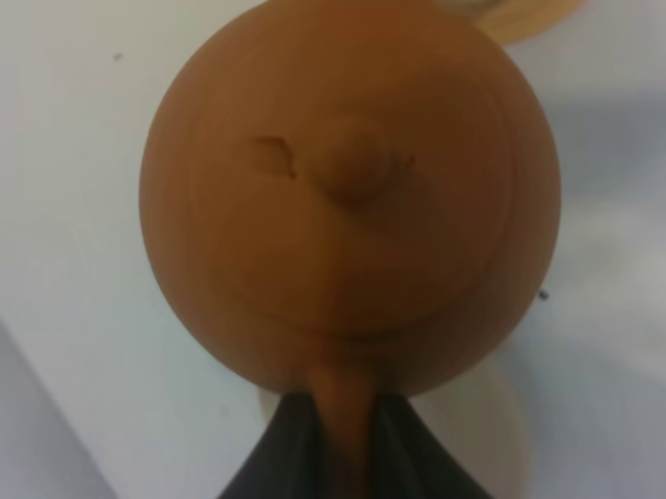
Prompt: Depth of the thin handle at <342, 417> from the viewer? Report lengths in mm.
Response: Somewhere near 97 millimetres.

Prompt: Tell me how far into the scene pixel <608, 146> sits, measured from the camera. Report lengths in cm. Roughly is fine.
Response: 16 centimetres, roughly.

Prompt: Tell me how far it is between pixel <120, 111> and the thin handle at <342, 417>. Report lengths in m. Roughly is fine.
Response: My estimate is 0.19 metres.

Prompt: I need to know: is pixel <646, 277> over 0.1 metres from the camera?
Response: yes

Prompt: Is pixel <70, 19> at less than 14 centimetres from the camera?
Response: no

